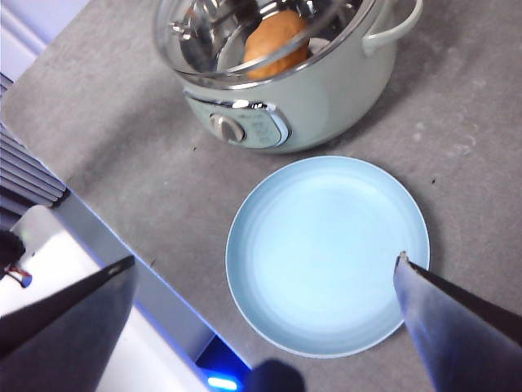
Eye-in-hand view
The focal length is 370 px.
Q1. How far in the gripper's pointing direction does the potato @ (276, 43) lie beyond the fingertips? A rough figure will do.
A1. 30cm

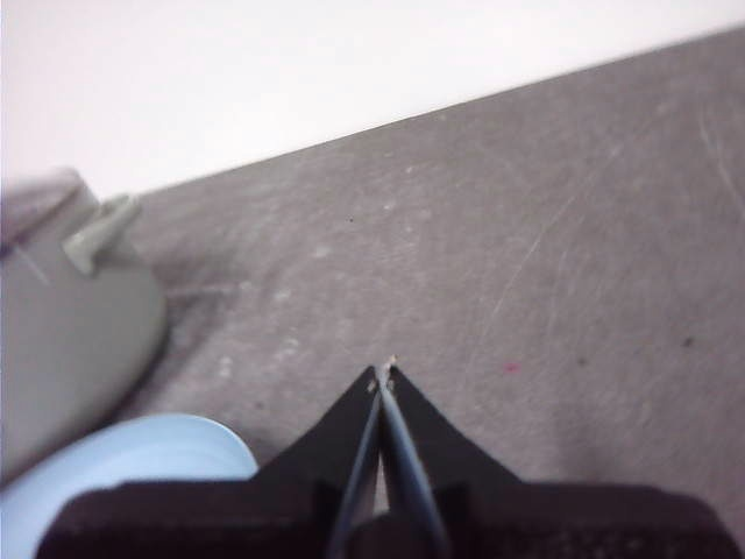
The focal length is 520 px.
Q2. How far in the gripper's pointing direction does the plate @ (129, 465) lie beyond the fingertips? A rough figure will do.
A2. 14cm

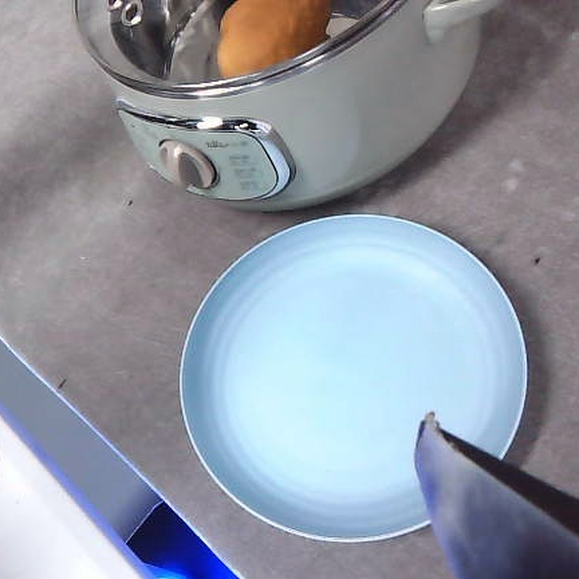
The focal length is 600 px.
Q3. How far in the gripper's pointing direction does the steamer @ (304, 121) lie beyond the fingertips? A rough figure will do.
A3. 24cm

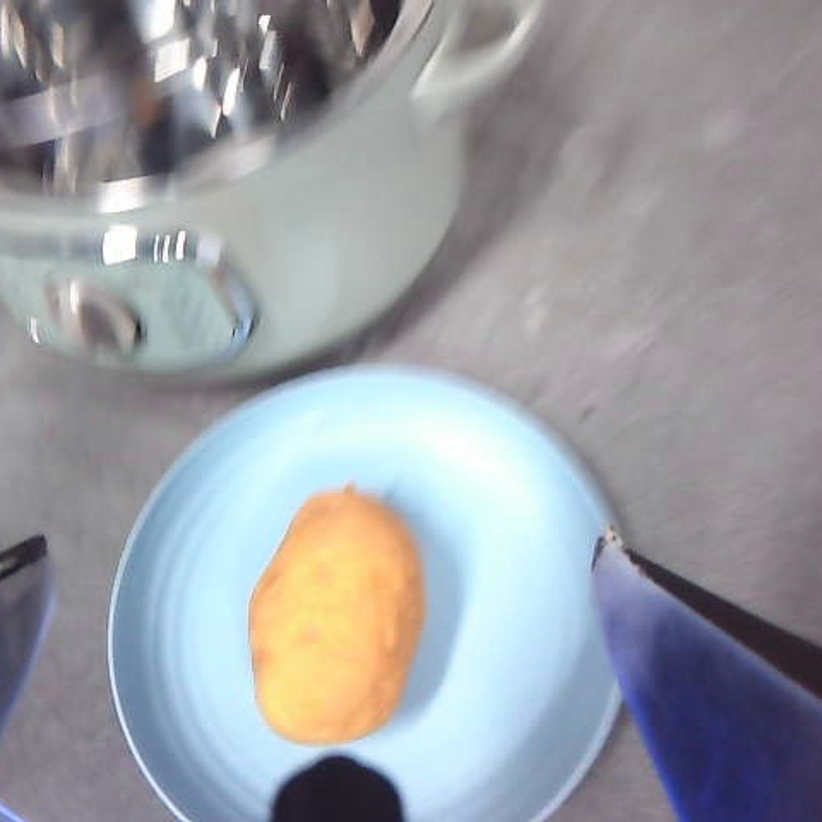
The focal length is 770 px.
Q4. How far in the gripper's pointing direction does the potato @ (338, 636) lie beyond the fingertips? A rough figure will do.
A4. 10cm

